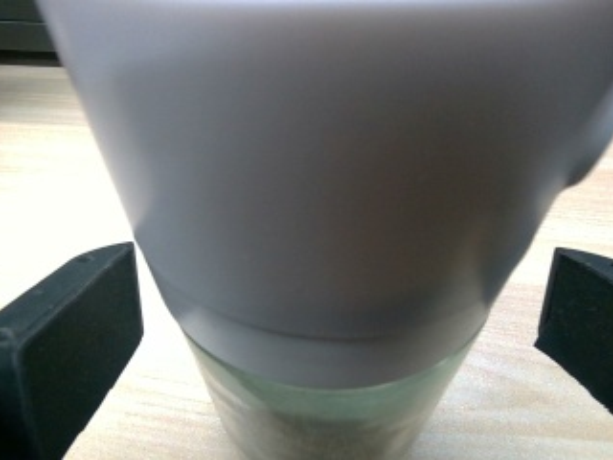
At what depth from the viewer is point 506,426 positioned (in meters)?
0.160

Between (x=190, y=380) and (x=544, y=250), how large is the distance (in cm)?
18.8

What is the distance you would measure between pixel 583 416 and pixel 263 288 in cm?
16.5

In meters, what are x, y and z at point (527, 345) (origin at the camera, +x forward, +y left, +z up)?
(0.184, -0.098, -0.051)

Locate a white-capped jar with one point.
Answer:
(326, 173)

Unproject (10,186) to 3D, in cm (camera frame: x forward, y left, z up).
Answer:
(24.6, 17.9, 2.6)

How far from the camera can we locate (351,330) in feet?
0.216

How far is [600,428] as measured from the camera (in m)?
0.160

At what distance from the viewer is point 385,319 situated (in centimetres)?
6.5

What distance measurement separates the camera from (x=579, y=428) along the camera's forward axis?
16.0 cm

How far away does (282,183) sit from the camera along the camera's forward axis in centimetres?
4.9

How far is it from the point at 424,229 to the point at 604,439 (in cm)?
16.2

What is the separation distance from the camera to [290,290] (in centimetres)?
6.1

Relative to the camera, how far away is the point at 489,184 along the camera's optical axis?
0.052m

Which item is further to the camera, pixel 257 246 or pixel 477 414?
pixel 477 414

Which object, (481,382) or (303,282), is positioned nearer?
(303,282)

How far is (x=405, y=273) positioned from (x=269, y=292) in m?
0.020
